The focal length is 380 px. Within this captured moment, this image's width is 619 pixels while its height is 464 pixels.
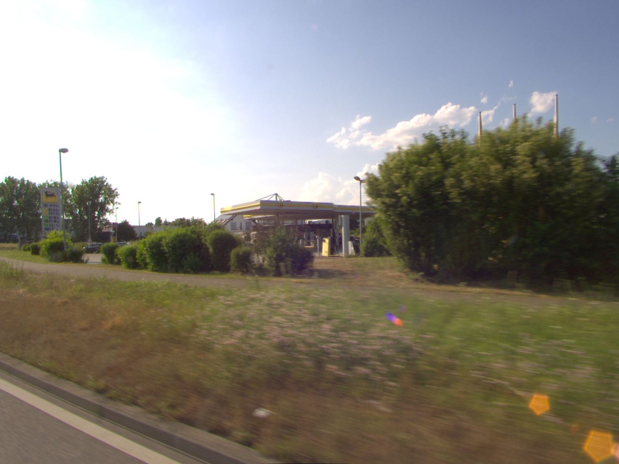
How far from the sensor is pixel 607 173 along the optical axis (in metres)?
8.36

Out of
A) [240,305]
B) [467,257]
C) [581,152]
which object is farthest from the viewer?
[467,257]

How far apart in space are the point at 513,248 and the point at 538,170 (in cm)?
190

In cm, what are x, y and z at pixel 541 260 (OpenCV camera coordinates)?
(553, 66, 915)

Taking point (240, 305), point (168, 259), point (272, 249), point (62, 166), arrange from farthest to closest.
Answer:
point (62, 166) > point (168, 259) > point (272, 249) > point (240, 305)

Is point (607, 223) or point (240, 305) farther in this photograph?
point (607, 223)

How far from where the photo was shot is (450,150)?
10.4m

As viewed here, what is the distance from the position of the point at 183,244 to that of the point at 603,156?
1429cm

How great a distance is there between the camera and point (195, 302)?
7.39 m

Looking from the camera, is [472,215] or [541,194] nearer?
[541,194]

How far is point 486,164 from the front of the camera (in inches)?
368

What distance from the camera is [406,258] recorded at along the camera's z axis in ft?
36.4

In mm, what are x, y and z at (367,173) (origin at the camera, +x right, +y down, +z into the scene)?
(1860, -1825, 12308)

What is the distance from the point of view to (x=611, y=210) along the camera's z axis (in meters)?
8.27

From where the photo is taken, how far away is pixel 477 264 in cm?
1038

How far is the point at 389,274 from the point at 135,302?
314 inches

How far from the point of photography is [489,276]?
34.8ft

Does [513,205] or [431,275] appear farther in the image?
[431,275]

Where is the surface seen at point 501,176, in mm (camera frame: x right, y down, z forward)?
(4249, -1180, 8504)

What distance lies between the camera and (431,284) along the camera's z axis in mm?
10728

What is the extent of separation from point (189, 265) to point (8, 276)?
5971mm

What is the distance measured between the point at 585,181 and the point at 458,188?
2.49 metres

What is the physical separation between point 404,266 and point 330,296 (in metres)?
6.13
